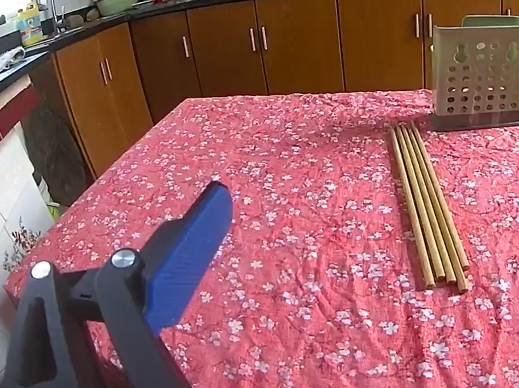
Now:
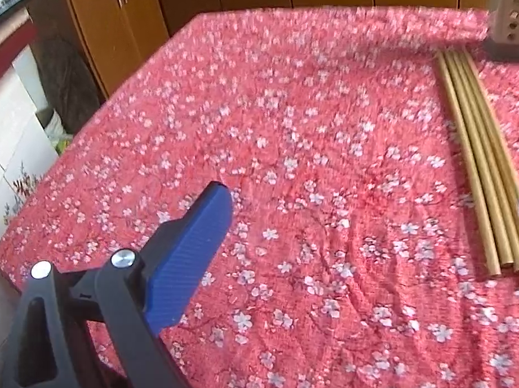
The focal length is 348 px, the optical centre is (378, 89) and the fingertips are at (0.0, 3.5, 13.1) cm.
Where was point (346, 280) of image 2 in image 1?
[315, 293]
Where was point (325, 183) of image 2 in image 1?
[299, 228]
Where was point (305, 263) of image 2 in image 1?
[283, 283]
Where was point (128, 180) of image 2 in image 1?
[136, 229]
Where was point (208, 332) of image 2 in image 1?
[208, 335]
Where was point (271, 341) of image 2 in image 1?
[258, 339]
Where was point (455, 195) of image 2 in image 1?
[400, 232]
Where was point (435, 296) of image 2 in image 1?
[384, 302]
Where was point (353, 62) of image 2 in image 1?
[320, 139]
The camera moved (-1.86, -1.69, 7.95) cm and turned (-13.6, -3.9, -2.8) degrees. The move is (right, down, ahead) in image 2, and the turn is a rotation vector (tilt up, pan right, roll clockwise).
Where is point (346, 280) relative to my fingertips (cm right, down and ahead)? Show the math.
In image 1: (315, 293)
Lens distortion: too large to triangulate
Depth by eye ≈ 18.0 cm
Right of the camera ≈ -1.8 cm
Down from the camera ≈ 11.2 cm
From the fingertips = (right, down, depth) - fingertips = (-1.8, 11.2, 18.0) - (0.0, 3.5, 13.1) = (-1.8, 7.7, 4.9) cm
Between the fingers? no
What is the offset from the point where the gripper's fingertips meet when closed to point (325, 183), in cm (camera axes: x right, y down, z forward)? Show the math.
In image 1: (299, 228)
Lens distortion: too large to triangulate
Depth by eye ≈ 24.4 cm
Right of the camera ≈ -3.8 cm
Down from the camera ≈ 6.9 cm
From the fingertips = (right, down, depth) - fingertips = (-3.8, 6.9, 24.4) - (0.0, 3.5, 13.1) = (-3.8, 3.4, 11.3) cm
Between the fingers? no
